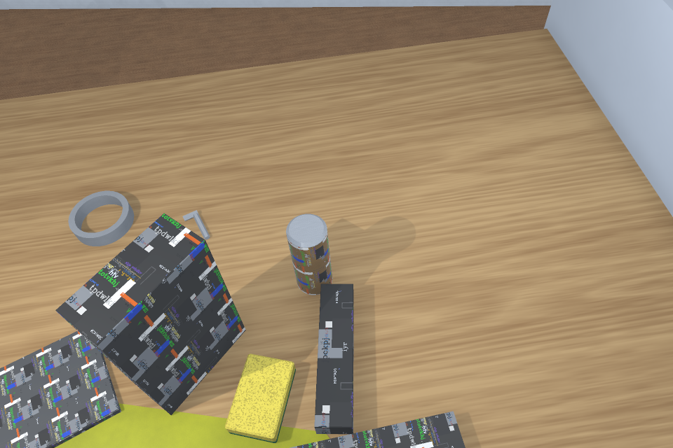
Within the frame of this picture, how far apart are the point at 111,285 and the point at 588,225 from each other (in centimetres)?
68.3

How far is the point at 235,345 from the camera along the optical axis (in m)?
0.716

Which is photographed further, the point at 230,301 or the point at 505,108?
the point at 505,108

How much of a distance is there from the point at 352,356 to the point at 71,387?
0.372 meters

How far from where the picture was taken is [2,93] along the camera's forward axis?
7.632 feet

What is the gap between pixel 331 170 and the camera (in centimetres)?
89.8

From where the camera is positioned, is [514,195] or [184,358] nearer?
[184,358]

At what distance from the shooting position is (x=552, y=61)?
1.042m

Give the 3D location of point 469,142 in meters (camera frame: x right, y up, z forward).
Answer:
(0.236, 0.145, 0.921)

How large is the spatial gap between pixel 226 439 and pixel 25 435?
25.2 centimetres

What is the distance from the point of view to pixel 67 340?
72.0 cm

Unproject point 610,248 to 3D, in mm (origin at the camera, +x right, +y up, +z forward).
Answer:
(413, -37, 778)

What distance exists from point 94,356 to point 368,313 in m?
0.379

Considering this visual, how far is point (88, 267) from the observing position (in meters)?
0.804

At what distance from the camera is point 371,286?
0.760m

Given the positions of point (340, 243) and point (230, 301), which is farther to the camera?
point (340, 243)

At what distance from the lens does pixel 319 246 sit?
2.161 ft
